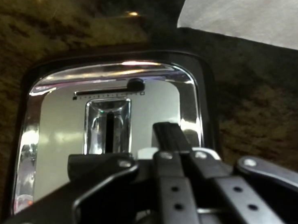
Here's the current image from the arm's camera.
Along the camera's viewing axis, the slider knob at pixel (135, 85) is 226 mm out.
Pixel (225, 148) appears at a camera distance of 394 mm.
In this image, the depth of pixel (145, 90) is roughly 225 mm.
